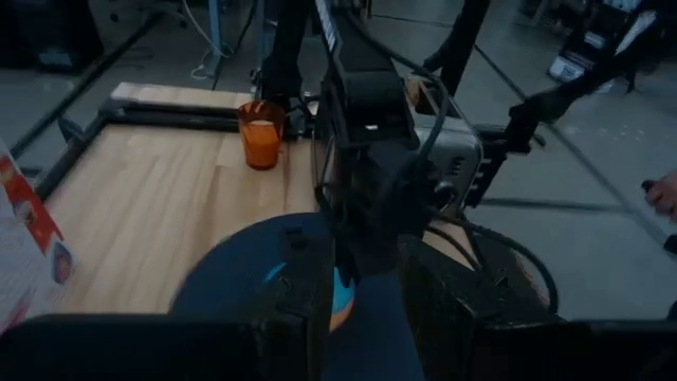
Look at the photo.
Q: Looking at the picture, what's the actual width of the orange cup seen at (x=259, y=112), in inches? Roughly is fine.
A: 3 in
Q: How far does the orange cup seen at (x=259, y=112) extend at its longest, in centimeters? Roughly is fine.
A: 14 cm
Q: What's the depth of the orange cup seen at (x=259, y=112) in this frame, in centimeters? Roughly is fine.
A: 67 cm
